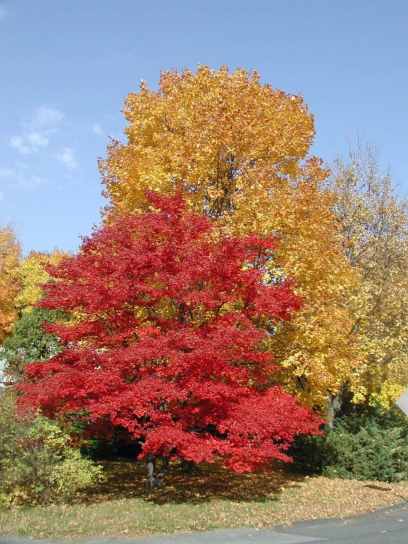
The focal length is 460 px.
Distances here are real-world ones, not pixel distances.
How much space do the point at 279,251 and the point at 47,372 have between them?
719cm

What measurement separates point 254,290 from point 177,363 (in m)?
2.94

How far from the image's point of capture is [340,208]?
66.5ft

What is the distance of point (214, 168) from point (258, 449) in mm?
9338

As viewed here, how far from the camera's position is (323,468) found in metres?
16.3

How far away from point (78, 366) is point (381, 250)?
13617 millimetres

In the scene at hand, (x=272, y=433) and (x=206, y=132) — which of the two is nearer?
(x=272, y=433)

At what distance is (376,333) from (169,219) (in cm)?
1012

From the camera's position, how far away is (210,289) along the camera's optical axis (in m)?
11.6

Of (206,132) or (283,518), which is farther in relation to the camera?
(206,132)

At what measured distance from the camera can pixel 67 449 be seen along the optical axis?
439 inches

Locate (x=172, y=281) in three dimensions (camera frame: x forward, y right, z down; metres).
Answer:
(10.80, -0.72, 0.22)

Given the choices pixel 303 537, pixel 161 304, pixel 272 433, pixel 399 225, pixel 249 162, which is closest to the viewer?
pixel 303 537

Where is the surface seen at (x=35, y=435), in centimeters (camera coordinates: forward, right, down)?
(1063, -385, 374)

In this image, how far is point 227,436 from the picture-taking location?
1056 centimetres

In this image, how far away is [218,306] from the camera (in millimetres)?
12430

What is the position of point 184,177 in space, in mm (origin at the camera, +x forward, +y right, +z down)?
(15266, -651, -3109)

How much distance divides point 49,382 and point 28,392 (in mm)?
568

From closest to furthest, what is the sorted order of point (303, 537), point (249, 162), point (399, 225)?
point (303, 537), point (249, 162), point (399, 225)

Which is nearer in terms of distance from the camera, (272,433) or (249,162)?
(272,433)

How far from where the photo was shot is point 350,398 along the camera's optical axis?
2130 cm

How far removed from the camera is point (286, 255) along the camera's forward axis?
13.5 meters

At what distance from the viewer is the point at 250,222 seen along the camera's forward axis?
1391cm
